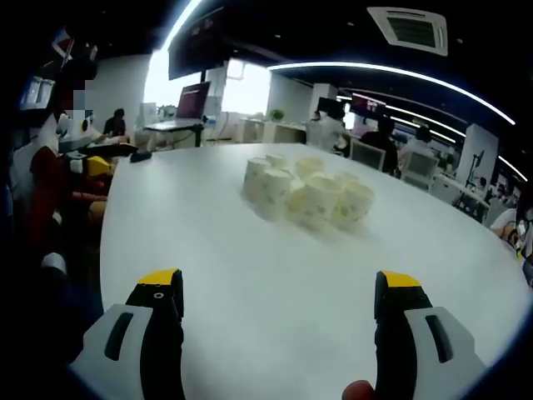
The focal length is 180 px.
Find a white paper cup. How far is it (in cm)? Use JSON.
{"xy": [322, 191], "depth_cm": 28.1}
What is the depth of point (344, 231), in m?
0.32
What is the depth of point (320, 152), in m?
1.09
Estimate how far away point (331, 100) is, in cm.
355.8
